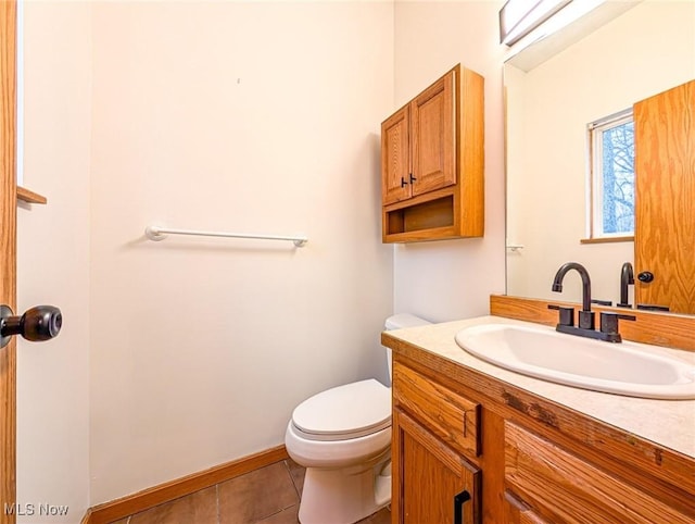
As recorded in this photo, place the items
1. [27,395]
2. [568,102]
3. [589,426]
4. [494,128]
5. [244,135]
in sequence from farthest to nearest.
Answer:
[244,135], [494,128], [568,102], [27,395], [589,426]

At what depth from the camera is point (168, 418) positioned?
3.98 feet

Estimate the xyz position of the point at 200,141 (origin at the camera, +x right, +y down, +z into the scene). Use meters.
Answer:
(-0.66, -0.54, 1.26)

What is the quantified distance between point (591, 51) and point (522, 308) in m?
0.85

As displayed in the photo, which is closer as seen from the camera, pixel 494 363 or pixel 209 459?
pixel 494 363

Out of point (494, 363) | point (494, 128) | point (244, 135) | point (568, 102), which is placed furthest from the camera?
point (244, 135)

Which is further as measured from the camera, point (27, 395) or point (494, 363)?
point (27, 395)

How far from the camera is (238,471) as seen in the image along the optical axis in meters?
1.34

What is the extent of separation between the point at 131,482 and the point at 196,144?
1440mm

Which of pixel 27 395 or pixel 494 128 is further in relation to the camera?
pixel 494 128

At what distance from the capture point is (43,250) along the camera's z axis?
30.9 inches

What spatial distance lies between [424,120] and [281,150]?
0.71 m

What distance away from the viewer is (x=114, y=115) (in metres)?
1.11

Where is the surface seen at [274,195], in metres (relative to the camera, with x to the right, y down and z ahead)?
(-0.37, -0.34, 1.42)

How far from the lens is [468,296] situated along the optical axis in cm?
128

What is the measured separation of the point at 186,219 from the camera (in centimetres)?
124

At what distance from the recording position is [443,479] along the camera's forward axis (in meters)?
0.65

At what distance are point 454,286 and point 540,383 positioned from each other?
870 millimetres

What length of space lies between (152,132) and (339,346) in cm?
134

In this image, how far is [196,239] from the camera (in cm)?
125

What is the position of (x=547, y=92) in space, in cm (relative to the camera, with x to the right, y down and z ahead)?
(71, -60, 100)

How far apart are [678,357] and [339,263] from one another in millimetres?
1268

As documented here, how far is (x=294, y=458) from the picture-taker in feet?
3.41
